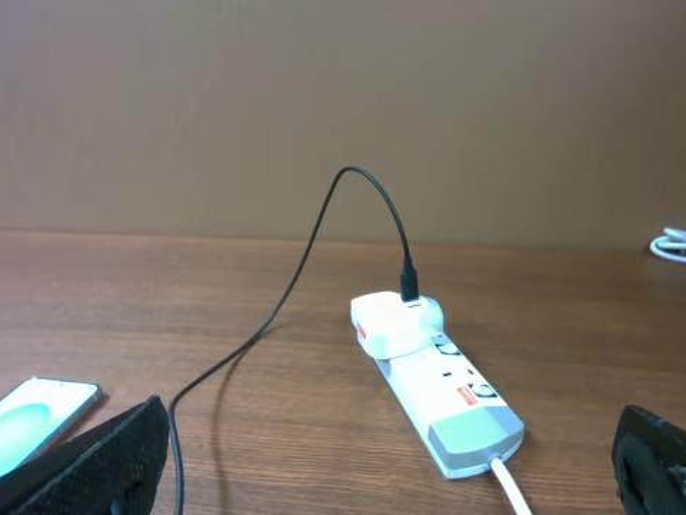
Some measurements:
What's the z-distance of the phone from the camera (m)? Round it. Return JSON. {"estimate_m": 0.33}
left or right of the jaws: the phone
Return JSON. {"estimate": "left"}
